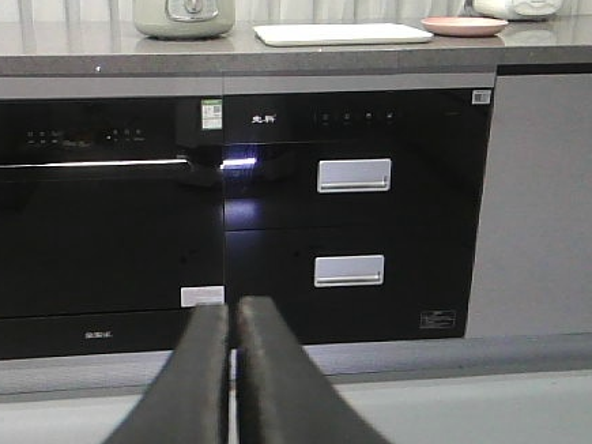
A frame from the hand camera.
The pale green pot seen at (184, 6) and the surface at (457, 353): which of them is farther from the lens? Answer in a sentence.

When the pale green pot seen at (184, 6) and the surface at (457, 353) are compared by camera distance, the farther is the surface at (457, 353).

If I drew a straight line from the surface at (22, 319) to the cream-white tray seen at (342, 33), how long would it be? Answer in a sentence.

The cream-white tray seen at (342, 33) lies at a distance from the surface at (22, 319) of about 100 centimeters.

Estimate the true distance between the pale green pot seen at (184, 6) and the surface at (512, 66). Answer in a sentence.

In the real scene, the pale green pot seen at (184, 6) and the surface at (512, 66) are separated by 72 centimeters, point to point.

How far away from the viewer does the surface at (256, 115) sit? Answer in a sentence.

The picture puts the surface at (256, 115) at a depth of 143 centimeters.

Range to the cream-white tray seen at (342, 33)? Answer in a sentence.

The distance between the lens and the cream-white tray seen at (342, 33) is 159 centimeters.

